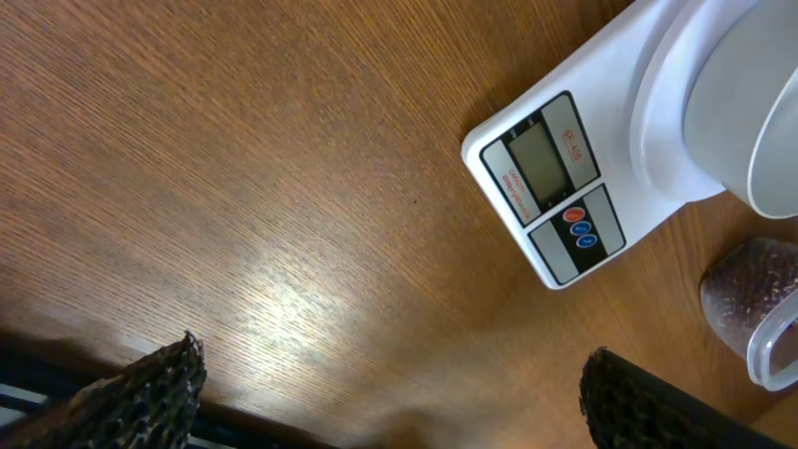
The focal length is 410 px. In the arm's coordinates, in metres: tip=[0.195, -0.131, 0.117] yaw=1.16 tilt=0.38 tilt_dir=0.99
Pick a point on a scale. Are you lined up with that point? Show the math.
Scale: pixel (586, 172)
Where the gripper would land: (301, 170)
Error right in the image ≈ 0.162 m
Error up in the image ≈ -0.013 m
Image right, in the arm's axes = (cos(yaw), sin(yaw)) = (cos(1.16), sin(1.16)) = (0.399, 0.917)
Image up, in the arm's axes = (-sin(yaw), cos(yaw)) = (-0.917, 0.399)
Move = error right × image right + error up × image up = 0.162 × (0.399, 0.917) + (-0.013) × (-0.917, 0.399) = (0.077, 0.143) m
New position = tip + move = (0.195, -0.131) + (0.077, 0.143) = (0.272, 0.012) m
Distance to move = √(0.077² + 0.143²) = 0.162 m
Lined up (within 0.02 m)? 0.162 ≥ 0.02, so no
